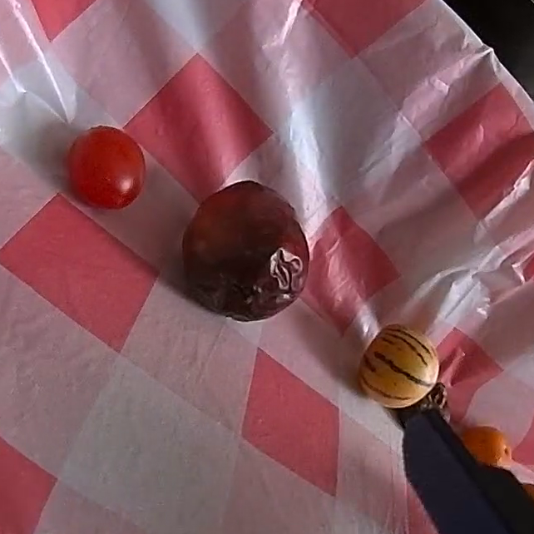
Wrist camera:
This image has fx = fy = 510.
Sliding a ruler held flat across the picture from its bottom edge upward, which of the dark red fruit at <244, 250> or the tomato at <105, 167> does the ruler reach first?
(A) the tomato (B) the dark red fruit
(B)

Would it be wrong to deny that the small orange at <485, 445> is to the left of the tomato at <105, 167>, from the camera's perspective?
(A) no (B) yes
(A)

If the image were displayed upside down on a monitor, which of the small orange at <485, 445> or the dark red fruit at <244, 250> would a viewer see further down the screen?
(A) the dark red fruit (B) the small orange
(A)

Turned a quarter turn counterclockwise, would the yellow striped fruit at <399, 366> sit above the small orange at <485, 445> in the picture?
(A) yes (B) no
(B)

